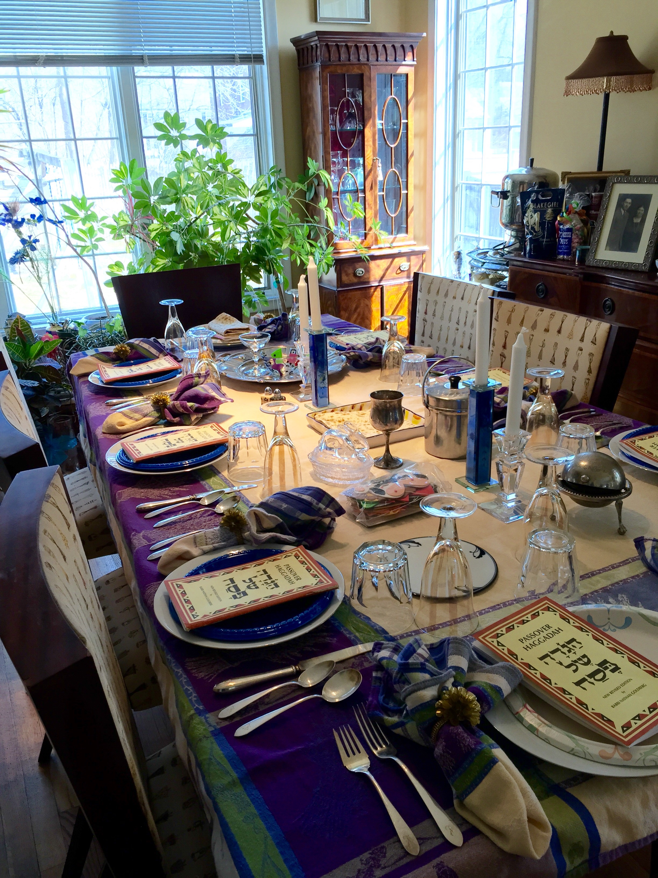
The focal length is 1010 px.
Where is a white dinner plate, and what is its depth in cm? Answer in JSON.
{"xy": [235, 644], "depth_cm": 123.0}
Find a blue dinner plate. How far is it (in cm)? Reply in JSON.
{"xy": [259, 617], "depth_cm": 128.2}
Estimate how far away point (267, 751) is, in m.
1.10
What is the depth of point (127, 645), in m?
1.71
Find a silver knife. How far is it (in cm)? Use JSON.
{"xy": [288, 671], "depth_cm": 119.7}
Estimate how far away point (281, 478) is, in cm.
169.0
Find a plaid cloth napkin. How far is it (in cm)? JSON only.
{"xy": [462, 741], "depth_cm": 102.7}
